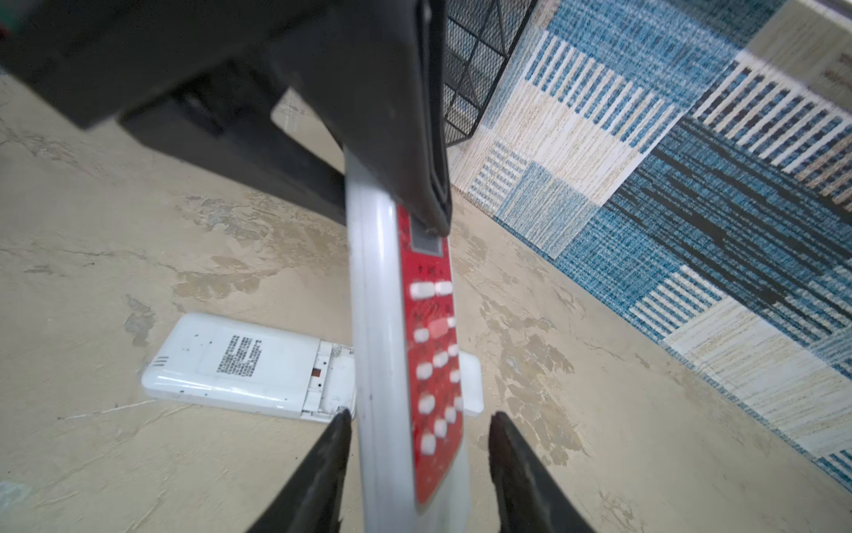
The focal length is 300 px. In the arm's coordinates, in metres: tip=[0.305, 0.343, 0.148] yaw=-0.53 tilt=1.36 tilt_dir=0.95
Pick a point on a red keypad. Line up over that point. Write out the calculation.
Red keypad: pixel (431, 360)
Where the gripper would land: (417, 434)
Error right in the picture: about -0.005 m (measured in the arm's xy plane; from this camera angle, the point appears right of the landing spot)
Error up in the picture: about 0.012 m
Picture right, in the arm's axes = (cos(yaw), sin(yaw)) = (cos(-0.53), sin(-0.53)) = (0.863, -0.506)
Picture up, in the arm's axes = (-sin(yaw), cos(yaw)) = (0.506, 0.863)
Move = error right * picture right + error up * picture up = -0.005 * (0.863, -0.506) + 0.012 * (0.506, 0.863) = (0.002, 0.013) m
New position = tip + move = (0.305, 0.343) + (0.002, 0.013) = (0.307, 0.356) m
Length of the move = sqrt(0.002^2 + 0.013^2) = 0.013 m
Lined up before the move (within 0.02 m)? 0.013 < 0.02, so yes
